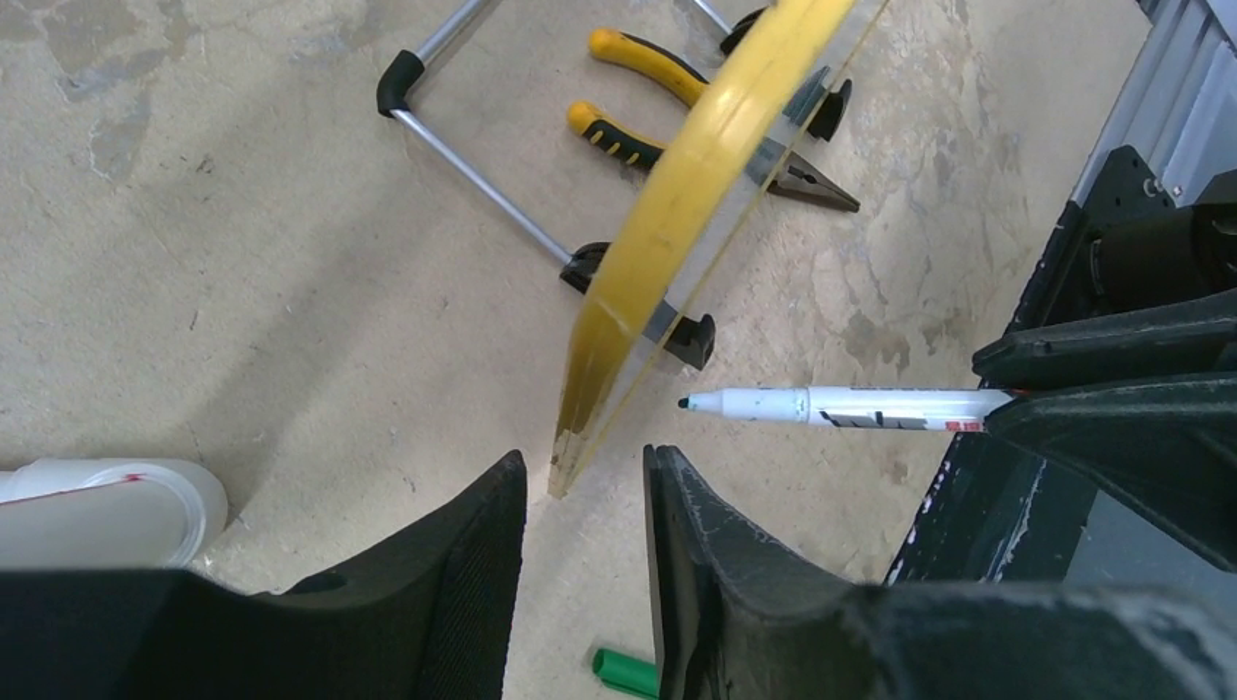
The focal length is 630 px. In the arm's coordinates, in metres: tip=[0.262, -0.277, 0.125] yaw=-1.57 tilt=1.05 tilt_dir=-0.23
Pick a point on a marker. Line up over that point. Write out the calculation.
Marker: pixel (835, 407)
Going straight down, the gripper lands at: (502, 457)
Offset right in the picture ≈ 0.051 m
Offset up in the picture ≈ 0.012 m
Picture right, in the arm's axes = (cos(yaw), sin(yaw)) = (cos(-1.57), sin(-1.57)) = (0.001, -1.000)
Picture up, in the arm's axes = (-sin(yaw), cos(yaw)) = (1.000, 0.001)
Move = offset right * picture right + offset up * picture up = 0.051 * (0.001, -1.000) + 0.012 * (1.000, 0.001) = (0.012, -0.051) m
New position = tip + move = (0.262, -0.277) + (0.012, -0.051) = (0.274, -0.328) m
Distance to move = sqrt(0.012^2 + (-0.051)^2) = 0.052 m
Lined up to begin with (within 0.02 m)? 0.052 >= 0.02, so no
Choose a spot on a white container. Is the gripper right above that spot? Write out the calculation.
White container: pixel (97, 514)
Going straight down, the gripper lands at: (502, 457)
Offset right in the picture ≈ -0.100 m
Offset up in the picture ≈ -0.011 m
Picture right, in the arm's axes = (cos(yaw), sin(yaw)) = (cos(-1.57), sin(-1.57)) = (0.001, -1.000)
Picture up, in the arm's axes = (-sin(yaw), cos(yaw)) = (1.000, 0.001)
Move = offset right * picture right + offset up * picture up = -0.100 * (0.001, -1.000) + (-0.011) * (1.000, 0.001) = (-0.011, 0.100) m
New position = tip + move = (0.262, -0.277) + (-0.011, 0.100) = (0.251, -0.177) m
Distance to move = sqrt((-0.011)^2 + 0.100^2) = 0.101 m
Lined up (within 0.02 m)? 0.101 >= 0.02, so no
